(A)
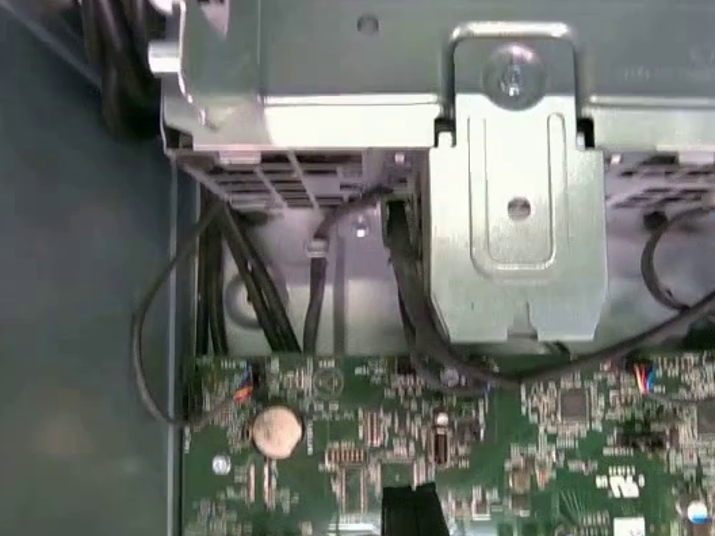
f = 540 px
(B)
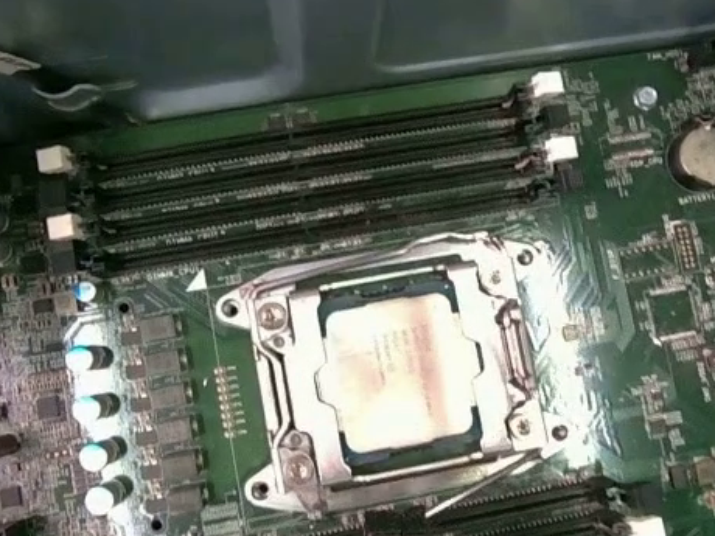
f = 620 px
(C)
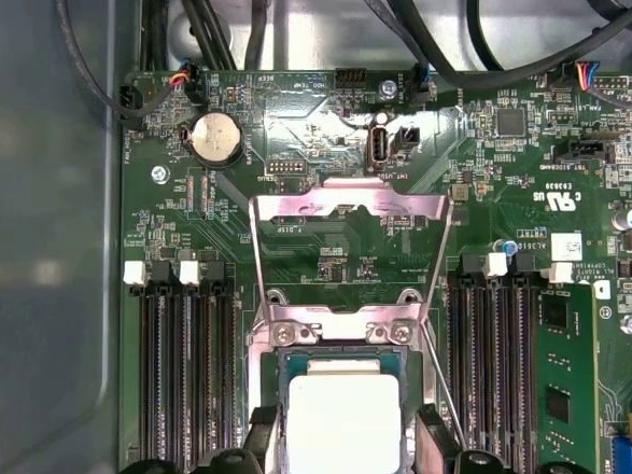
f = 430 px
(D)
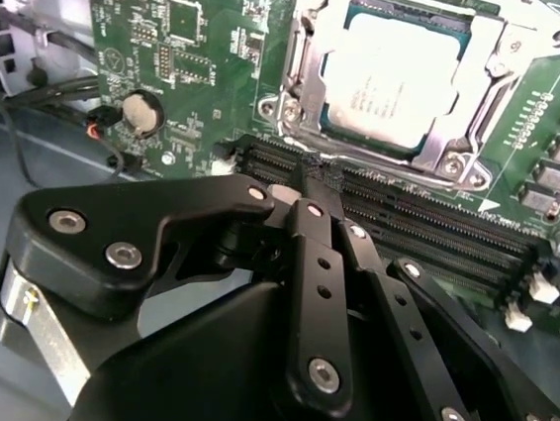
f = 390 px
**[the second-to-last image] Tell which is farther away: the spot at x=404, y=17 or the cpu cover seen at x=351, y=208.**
Depth comparison of the spot at x=404, y=17 and the cpu cover seen at x=351, y=208: the farther is the cpu cover seen at x=351, y=208.

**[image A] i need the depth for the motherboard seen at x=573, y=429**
The scene depth at the motherboard seen at x=573, y=429 is 21.8 centimeters.

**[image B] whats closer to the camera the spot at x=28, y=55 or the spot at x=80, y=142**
Comparing how far the spot at x=28, y=55 and the spot at x=80, y=142 are from the camera, the nearer is the spot at x=28, y=55.

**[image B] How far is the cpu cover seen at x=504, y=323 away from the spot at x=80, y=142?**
The vector from the cpu cover seen at x=504, y=323 to the spot at x=80, y=142 has a length of 14.4 centimeters.

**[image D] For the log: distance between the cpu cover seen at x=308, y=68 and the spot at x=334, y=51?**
As the crow flies, the cpu cover seen at x=308, y=68 to the spot at x=334, y=51 is 1.3 centimeters.

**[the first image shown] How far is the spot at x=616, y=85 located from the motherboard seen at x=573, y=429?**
The Euclidean distance from the spot at x=616, y=85 to the motherboard seen at x=573, y=429 measures 13.9 centimeters.

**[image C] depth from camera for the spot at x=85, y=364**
Seen from the camera, the spot at x=85, y=364 lies at a depth of 15.2 centimeters.

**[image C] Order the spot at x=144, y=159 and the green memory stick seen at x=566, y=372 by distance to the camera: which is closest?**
Looking at the spot at x=144, y=159 and the green memory stick seen at x=566, y=372, the camera sits closer to the green memory stick seen at x=566, y=372.

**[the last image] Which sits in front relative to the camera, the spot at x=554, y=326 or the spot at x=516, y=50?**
Of the spot at x=554, y=326 and the spot at x=516, y=50, nearest the camera position is the spot at x=516, y=50.

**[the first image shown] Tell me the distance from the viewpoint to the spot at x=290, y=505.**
The z-distance from the camera to the spot at x=290, y=505 is 21.8 centimeters.

